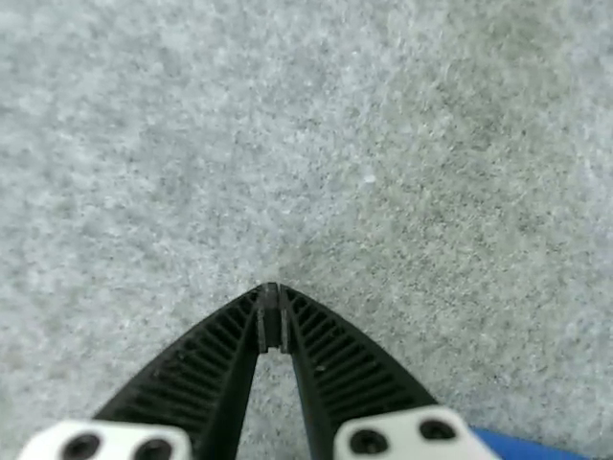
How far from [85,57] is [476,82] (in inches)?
4.40

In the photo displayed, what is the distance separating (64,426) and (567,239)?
6.08 inches

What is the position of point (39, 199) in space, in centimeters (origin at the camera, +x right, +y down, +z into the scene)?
(-6.9, -0.7, 11.8)

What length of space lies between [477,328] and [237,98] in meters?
0.11

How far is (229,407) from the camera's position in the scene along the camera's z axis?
91 mm

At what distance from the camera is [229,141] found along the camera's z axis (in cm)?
12.4

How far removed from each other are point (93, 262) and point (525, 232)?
0.14 metres

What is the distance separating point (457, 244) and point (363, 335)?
5.9 cm

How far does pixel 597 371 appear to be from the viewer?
16.1cm

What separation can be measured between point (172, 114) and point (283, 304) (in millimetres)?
60

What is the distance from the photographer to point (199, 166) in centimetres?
12.4

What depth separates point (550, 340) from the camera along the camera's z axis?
0.15 metres

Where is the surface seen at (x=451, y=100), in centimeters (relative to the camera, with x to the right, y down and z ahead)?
(4.8, -3.8, 13.3)

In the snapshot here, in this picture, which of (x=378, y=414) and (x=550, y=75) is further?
(x=550, y=75)

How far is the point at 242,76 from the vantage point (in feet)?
0.40

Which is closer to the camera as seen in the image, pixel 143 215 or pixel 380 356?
pixel 380 356

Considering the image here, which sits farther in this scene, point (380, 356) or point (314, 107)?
point (314, 107)

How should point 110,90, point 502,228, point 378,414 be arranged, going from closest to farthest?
point 378,414
point 110,90
point 502,228

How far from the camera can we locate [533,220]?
14.5 centimetres

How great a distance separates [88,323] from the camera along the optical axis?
0.414ft

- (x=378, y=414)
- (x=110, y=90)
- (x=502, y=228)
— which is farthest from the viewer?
(x=502, y=228)

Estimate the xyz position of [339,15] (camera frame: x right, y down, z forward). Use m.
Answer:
(0.013, -0.059, 0.123)

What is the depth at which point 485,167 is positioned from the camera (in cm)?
13.9
